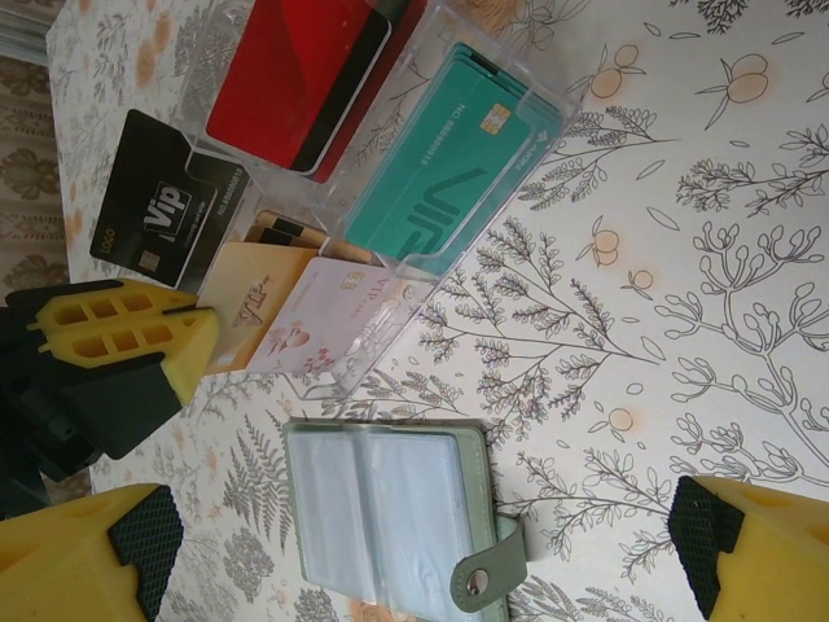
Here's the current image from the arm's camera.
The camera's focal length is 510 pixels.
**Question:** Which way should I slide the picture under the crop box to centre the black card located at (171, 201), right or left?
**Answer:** Right.

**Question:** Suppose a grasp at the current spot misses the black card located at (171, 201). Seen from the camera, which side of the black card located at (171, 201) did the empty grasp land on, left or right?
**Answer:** Right.

